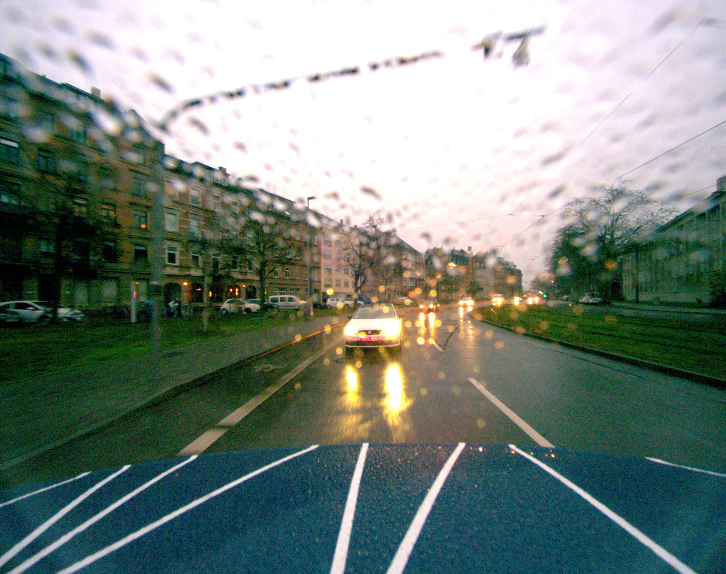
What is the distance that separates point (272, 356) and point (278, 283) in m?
37.4

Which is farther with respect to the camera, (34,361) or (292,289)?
(292,289)

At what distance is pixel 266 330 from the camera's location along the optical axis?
47.9 feet

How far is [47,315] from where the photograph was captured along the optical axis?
46.9 ft

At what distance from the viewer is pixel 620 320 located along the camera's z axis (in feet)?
52.2

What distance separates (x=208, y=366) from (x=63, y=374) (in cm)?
296

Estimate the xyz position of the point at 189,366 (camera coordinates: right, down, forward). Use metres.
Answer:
(-4.36, 1.99, 7.14)

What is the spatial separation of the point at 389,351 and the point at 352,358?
4.55 feet

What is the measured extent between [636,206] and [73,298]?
6188 centimetres

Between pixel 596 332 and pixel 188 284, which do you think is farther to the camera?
pixel 188 284

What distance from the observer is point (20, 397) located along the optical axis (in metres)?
4.81

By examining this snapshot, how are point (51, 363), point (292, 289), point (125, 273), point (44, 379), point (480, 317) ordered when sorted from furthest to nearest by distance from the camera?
1. point (292, 289)
2. point (125, 273)
3. point (480, 317)
4. point (51, 363)
5. point (44, 379)

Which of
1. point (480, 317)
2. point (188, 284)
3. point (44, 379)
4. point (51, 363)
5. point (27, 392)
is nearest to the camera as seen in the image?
point (27, 392)

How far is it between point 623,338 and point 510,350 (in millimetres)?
4664

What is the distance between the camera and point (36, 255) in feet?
76.9

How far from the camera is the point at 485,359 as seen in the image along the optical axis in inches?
291

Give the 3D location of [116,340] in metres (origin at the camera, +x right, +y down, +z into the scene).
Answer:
(-9.78, 2.14, 11.37)

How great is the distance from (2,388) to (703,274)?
57476 millimetres

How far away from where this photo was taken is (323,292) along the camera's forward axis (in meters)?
54.0

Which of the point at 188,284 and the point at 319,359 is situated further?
the point at 188,284

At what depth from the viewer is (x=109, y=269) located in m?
27.5

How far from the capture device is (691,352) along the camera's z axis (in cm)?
718

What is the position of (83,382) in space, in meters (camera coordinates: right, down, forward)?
(-5.57, 1.91, 5.68)
